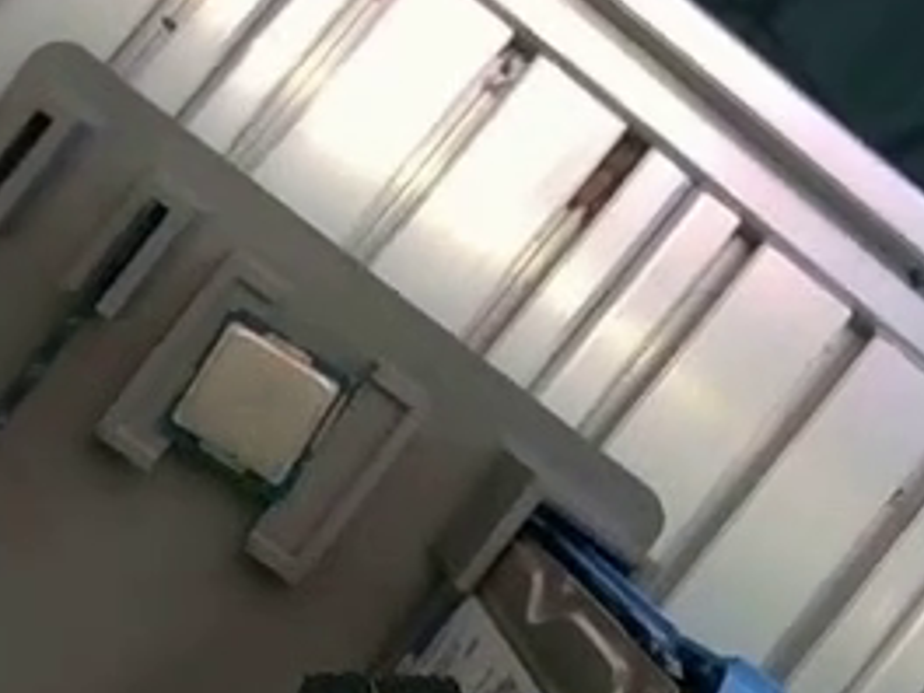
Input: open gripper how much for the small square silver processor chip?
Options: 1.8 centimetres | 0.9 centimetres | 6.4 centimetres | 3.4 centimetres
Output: 3.4 centimetres
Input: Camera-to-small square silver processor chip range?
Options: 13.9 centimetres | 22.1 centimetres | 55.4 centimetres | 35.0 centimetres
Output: 35.0 centimetres
